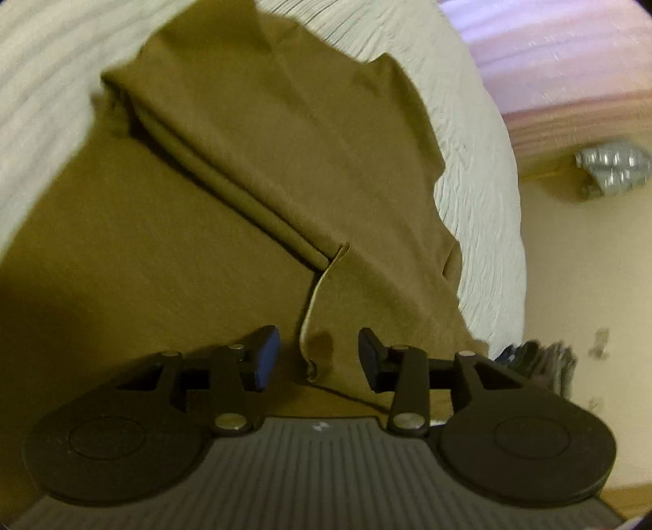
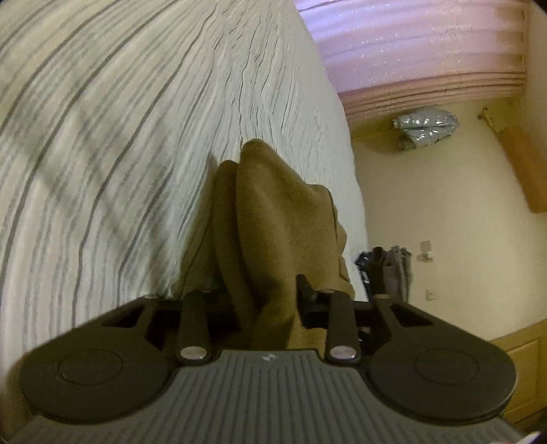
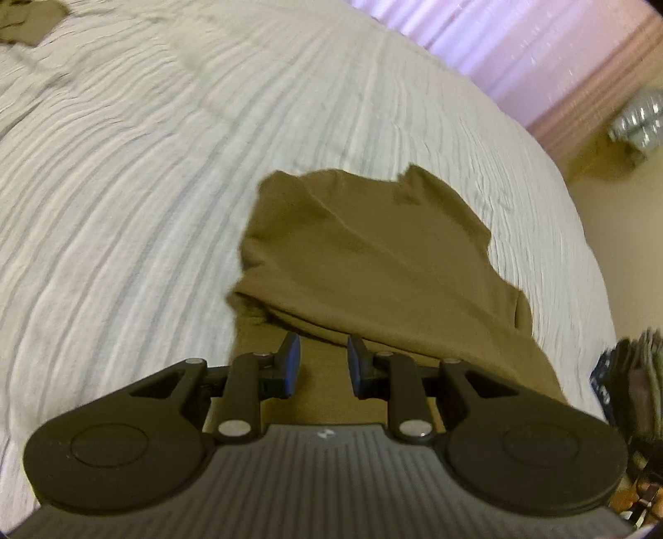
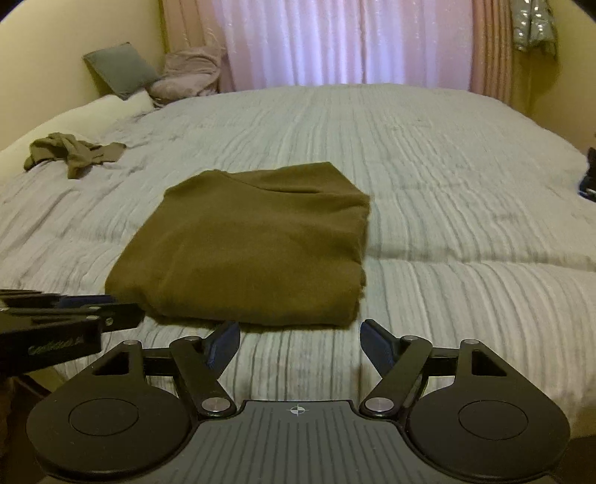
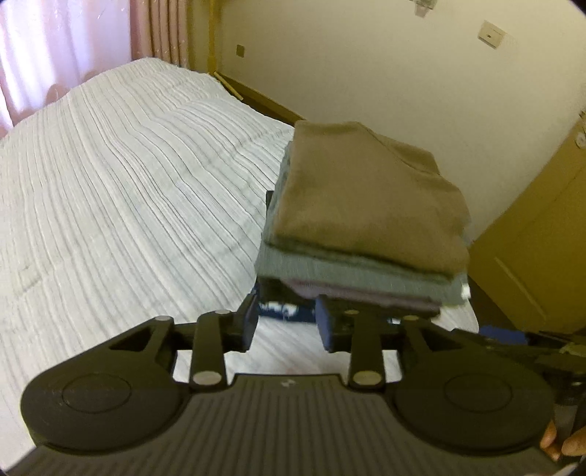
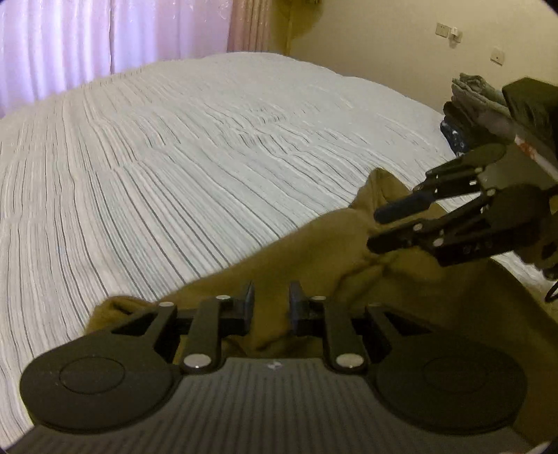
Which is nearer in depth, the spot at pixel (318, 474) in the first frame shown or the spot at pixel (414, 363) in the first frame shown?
Going with the spot at pixel (318, 474) in the first frame shown.
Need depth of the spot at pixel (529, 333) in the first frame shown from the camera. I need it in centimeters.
Approximately 139.4 centimetres.
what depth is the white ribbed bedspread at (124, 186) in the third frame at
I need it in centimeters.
20.0 centimetres.
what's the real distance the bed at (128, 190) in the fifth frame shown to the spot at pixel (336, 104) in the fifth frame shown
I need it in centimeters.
Looks like 122.2 centimetres.
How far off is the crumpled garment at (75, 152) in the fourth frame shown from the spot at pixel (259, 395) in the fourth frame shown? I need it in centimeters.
Around 72.6 centimetres, point to point.
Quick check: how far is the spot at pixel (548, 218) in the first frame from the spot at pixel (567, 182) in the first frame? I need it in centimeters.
Around 30.6 centimetres.
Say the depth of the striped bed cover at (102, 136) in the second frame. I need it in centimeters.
8.3 centimetres, roughly.
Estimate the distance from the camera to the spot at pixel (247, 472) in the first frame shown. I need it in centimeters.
The depth is 4.5 centimetres.
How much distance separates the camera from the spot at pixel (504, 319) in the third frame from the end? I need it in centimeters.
17.8 centimetres or so.
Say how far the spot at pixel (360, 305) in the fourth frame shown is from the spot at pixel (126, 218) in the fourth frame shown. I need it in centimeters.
They're about 35.4 centimetres apart.
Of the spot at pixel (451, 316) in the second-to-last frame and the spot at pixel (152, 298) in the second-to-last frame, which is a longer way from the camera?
I think the spot at pixel (451, 316) in the second-to-last frame.
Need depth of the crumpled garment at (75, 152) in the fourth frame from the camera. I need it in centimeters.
Depth: 51.6 centimetres.
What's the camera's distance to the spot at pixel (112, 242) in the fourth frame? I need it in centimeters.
Looks like 32.0 centimetres.
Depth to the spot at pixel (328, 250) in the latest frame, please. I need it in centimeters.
That's 21.2 centimetres.
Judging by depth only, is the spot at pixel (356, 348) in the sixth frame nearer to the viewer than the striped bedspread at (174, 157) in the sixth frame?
yes
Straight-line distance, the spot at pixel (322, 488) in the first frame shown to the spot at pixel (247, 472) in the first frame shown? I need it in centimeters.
1.5 centimetres or so.
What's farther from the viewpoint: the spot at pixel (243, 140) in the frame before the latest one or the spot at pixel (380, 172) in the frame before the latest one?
The farther one is the spot at pixel (243, 140) in the frame before the latest one.
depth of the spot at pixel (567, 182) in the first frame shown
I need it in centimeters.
Maybe 142.9 centimetres.
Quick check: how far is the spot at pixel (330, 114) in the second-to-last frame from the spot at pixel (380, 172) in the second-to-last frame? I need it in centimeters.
Roughly 124.1 centimetres in a straight line.
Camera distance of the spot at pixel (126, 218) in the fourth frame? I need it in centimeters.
The depth is 36.5 centimetres.
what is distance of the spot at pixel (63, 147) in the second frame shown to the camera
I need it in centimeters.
6.5 centimetres.
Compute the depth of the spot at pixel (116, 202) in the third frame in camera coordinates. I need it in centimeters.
I'd estimate 19.2 centimetres.
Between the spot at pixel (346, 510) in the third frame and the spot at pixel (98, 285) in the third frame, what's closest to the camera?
The spot at pixel (346, 510) in the third frame, I think.
